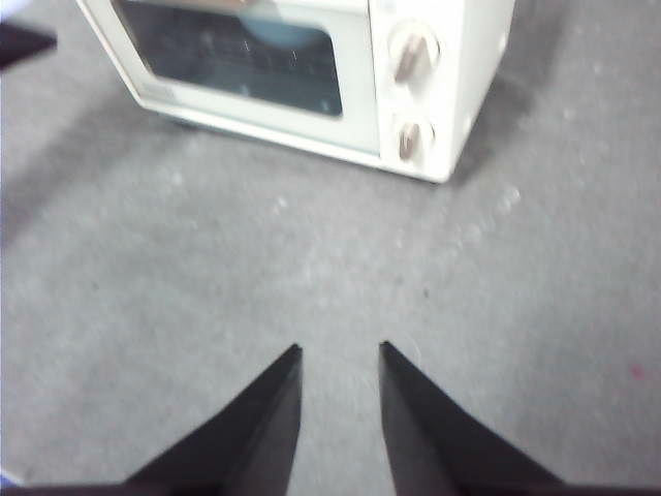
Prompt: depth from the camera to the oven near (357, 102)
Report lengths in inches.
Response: around 15 in

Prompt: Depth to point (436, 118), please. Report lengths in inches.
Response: around 14 in

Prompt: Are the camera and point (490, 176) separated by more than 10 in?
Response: yep

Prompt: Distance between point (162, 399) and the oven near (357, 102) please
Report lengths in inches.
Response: around 11 in

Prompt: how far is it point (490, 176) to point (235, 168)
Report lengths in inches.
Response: around 10 in

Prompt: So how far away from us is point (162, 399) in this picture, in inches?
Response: around 14 in

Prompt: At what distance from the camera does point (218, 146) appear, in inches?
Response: around 20 in

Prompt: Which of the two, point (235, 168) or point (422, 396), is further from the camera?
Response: point (235, 168)

